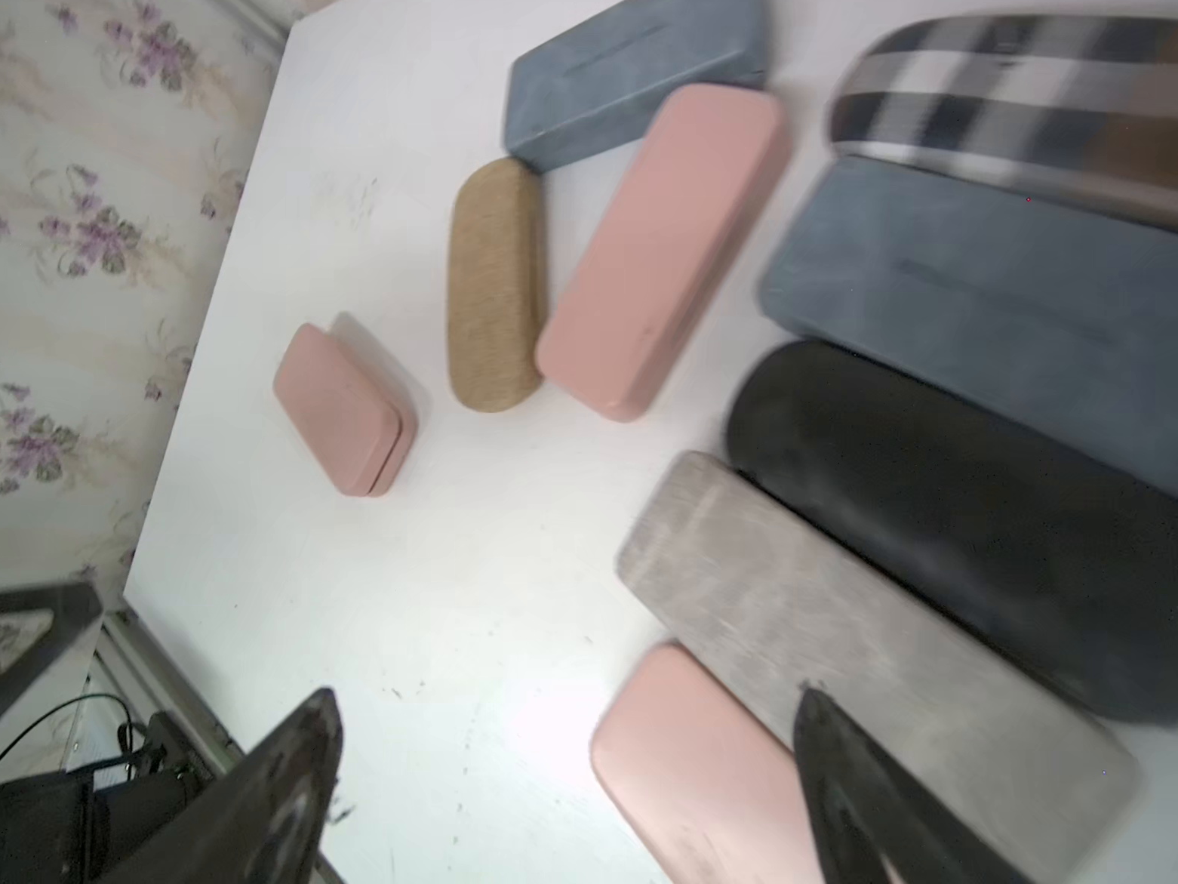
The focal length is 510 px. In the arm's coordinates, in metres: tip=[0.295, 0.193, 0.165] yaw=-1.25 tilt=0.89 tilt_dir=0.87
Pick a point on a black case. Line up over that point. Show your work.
Black case: pixel (988, 526)
Going straight down, the gripper lands at: (732, 645)
Error right in the image ~ 0.084 m
Error up in the image ~ 0.040 m
Image right, in the arm's axes = (cos(yaw), sin(yaw)) = (cos(-1.25), sin(-1.25)) = (0.315, -0.949)
Image up, in the arm's axes = (-sin(yaw), cos(yaw)) = (0.949, 0.315)
Move = error right * image right + error up * image up = 0.084 * (0.315, -0.949) + 0.040 * (0.949, 0.315) = (0.064, -0.067) m
Target = tip + move = (0.295, 0.193) + (0.064, -0.067) = (0.359, 0.126) m
Distance to move = sqrt(0.064**2 + (-0.067)**2) = 0.093 m
Lined up to begin with (within 0.02 m)? 0.093 >= 0.02, so no
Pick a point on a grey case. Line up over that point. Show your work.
Grey case: pixel (845, 628)
Going straight down, the gripper lands at: (732, 645)
Error right in the image ~ 0.040 m
Error up in the image ~ 0.008 m
Image right, in the arm's axes = (cos(yaw), sin(yaw)) = (cos(-1.25), sin(-1.25)) = (0.315, -0.949)
Image up, in the arm's axes = (-sin(yaw), cos(yaw)) = (0.949, 0.315)
Move = error right * image right + error up * image up = 0.040 * (0.315, -0.949) + 0.008 * (0.949, 0.315) = (0.020, -0.035) m
Target = tip + move = (0.295, 0.193) + (0.020, -0.035) = (0.315, 0.158) m
Distance to move = sqrt(0.020**2 + (-0.035)**2) = 0.040 m
Lined up to begin with (within 0.02 m)? 0.040 >= 0.02, so no
